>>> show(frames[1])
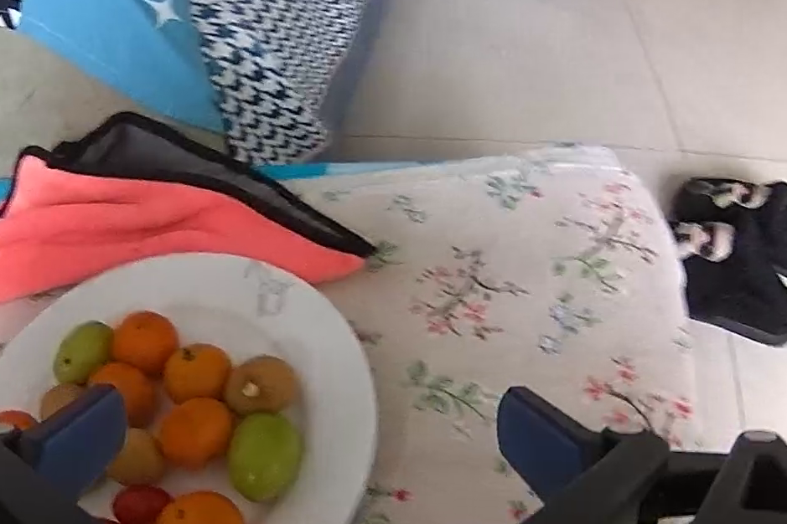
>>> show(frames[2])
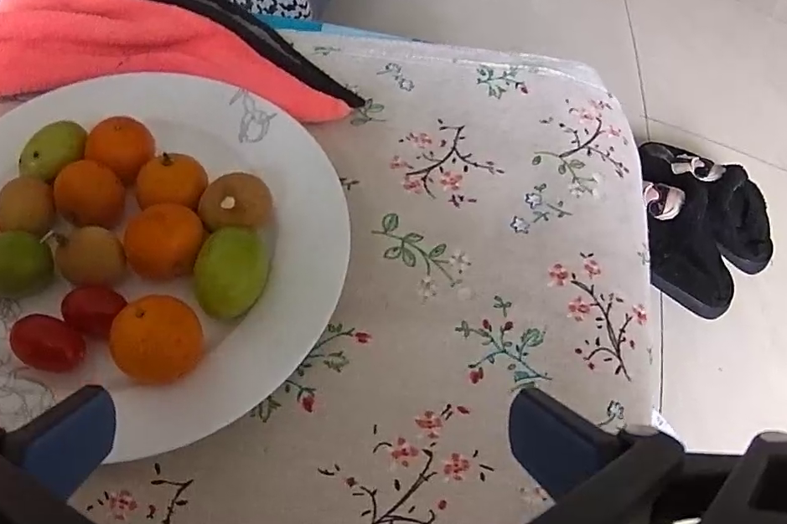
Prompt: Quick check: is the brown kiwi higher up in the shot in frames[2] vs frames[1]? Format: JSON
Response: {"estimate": "yes"}

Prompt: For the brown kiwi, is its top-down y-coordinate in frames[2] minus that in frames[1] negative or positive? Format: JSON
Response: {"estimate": "negative"}

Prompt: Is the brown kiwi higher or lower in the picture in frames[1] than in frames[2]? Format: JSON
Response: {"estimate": "lower"}

